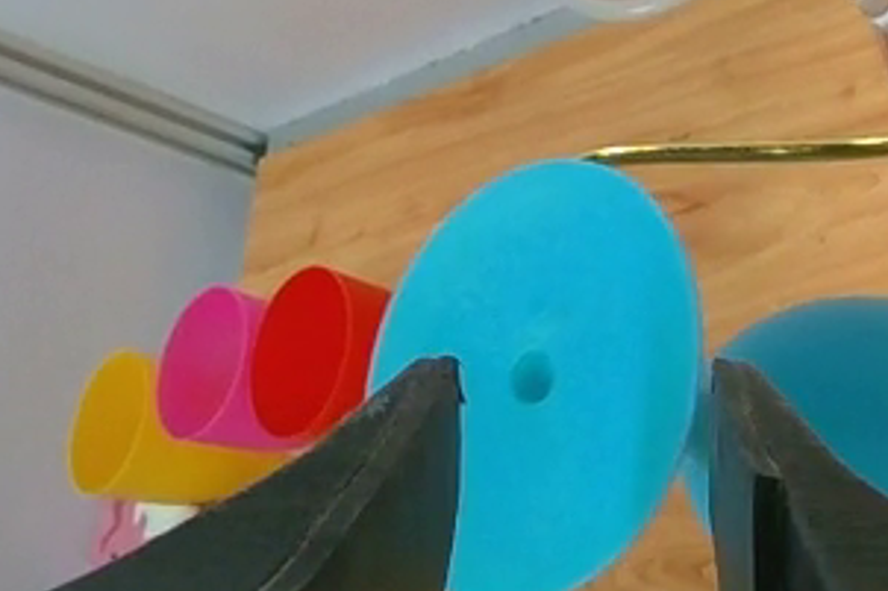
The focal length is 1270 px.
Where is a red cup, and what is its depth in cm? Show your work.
Position in the image: (327, 304)
Endpoints: (290, 438), (334, 271)
Size in pixels = sqrt((334 - 290)**2 + (438 - 271)**2) = 173 px
Physical size ~ 8.5 cm
Distance = focal length * physical size / size in pixels = 1270 * 8.5 / 173 = 62.4 cm
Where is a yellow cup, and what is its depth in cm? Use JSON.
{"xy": [145, 466], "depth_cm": 68.5}
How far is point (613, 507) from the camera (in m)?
0.19
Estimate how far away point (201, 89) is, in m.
0.97
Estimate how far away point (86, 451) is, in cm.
70.7
